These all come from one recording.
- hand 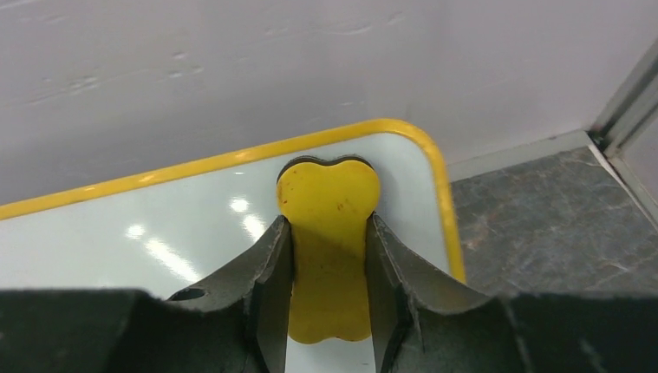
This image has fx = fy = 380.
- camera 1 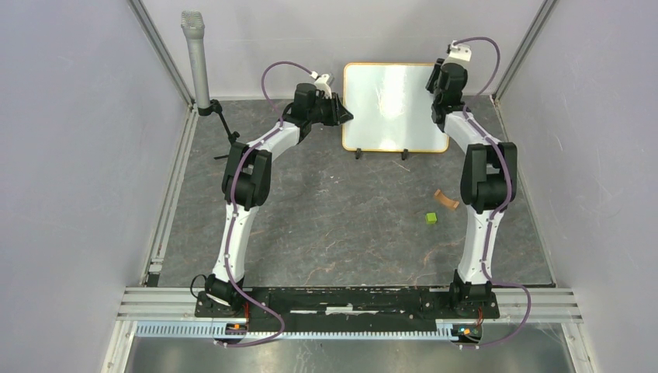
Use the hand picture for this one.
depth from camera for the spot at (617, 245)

310 millimetres

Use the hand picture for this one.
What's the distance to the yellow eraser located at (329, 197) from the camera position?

139 millimetres

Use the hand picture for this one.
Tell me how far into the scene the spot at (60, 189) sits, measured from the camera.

290 millimetres

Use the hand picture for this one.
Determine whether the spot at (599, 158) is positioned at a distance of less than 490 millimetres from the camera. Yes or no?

yes

